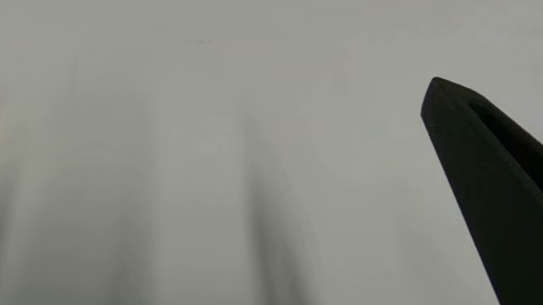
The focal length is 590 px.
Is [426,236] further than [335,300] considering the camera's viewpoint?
Yes

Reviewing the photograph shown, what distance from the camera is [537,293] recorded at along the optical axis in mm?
96

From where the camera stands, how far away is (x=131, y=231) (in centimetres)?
23.0

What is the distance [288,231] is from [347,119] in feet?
0.257

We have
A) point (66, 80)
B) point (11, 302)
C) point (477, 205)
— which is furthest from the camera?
point (66, 80)

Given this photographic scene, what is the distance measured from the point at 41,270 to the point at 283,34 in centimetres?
19.8

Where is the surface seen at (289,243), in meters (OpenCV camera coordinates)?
(0.006, 0.035, 0.238)

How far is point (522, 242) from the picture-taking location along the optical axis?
3.92 inches

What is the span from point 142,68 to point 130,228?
4.19 inches

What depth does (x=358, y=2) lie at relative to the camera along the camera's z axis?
382 millimetres

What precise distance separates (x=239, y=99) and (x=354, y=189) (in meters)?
0.074

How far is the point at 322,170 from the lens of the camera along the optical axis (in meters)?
0.270

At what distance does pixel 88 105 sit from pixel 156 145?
44 mm

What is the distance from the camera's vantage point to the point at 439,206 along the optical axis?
10.41 inches

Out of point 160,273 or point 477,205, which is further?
point 160,273

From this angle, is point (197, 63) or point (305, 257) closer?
point (305, 257)

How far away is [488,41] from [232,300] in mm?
234

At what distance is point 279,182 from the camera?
0.261 meters

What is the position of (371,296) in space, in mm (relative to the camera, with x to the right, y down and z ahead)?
(35, 52, 227)

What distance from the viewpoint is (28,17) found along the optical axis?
32.5cm

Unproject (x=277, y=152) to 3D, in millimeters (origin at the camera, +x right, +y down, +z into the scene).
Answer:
(2, 0, 274)

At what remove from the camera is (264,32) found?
343mm

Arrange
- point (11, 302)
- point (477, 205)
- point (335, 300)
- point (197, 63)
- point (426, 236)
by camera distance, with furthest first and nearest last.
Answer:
point (197, 63)
point (426, 236)
point (335, 300)
point (11, 302)
point (477, 205)
